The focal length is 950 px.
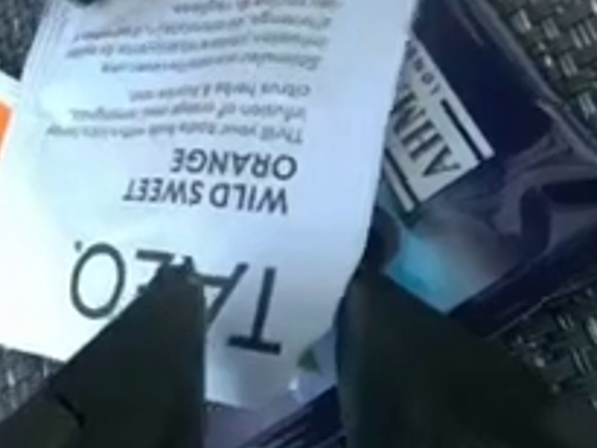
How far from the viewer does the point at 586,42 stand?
4.38 inches

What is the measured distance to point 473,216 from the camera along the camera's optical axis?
0.112m

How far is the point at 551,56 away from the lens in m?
0.113

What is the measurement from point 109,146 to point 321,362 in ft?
0.147

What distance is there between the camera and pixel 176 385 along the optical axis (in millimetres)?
77

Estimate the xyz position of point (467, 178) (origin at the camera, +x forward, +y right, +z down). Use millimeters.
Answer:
(113, 19, -5)

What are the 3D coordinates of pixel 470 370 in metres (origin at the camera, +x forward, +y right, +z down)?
(0.083, 0.014, 0.012)

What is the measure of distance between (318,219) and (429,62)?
24 millimetres

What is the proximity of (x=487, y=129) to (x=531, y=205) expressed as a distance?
0.034 ft

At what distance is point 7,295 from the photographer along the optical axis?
14.0cm

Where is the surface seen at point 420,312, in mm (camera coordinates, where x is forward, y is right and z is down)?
(96, 12, 9)

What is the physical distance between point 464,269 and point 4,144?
7.7 centimetres

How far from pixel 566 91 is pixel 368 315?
35mm

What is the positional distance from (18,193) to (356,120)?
0.187 feet

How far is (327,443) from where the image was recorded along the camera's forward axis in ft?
0.390

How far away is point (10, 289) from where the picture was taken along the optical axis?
0.140 m

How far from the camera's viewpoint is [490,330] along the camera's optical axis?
0.111 meters

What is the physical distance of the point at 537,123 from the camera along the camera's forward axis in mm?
110
